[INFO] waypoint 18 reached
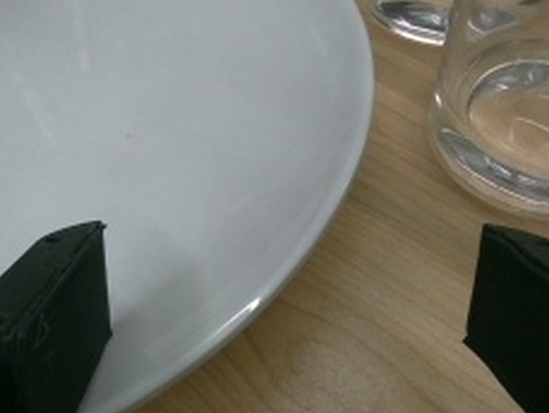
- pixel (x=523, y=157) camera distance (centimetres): 14
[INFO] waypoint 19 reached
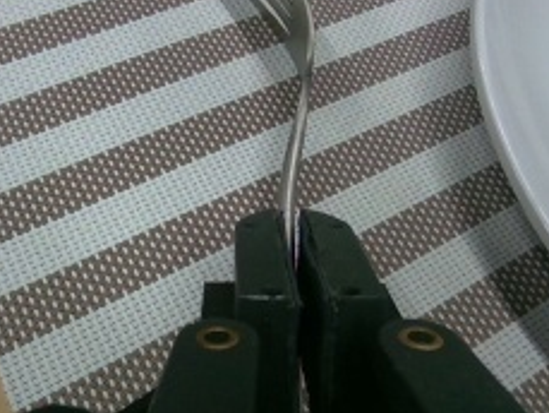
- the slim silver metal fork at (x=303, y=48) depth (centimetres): 14
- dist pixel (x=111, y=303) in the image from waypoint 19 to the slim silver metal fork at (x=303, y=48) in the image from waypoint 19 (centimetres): 8
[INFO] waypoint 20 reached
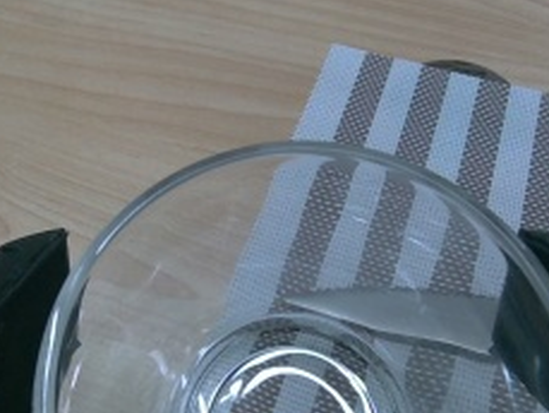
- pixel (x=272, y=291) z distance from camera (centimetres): 16
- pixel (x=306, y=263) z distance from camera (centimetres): 16
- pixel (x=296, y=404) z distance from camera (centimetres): 15
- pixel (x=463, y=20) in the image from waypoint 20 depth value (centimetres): 23
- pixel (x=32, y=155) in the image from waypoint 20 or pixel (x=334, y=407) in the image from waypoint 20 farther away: pixel (x=32, y=155) in the image from waypoint 20
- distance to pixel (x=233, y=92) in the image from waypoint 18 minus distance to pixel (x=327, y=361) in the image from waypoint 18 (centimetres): 3
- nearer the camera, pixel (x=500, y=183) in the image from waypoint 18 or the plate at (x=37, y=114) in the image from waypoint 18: pixel (x=500, y=183) in the image from waypoint 18
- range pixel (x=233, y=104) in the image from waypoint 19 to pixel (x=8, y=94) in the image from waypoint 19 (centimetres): 5
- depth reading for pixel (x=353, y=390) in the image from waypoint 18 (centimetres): 12
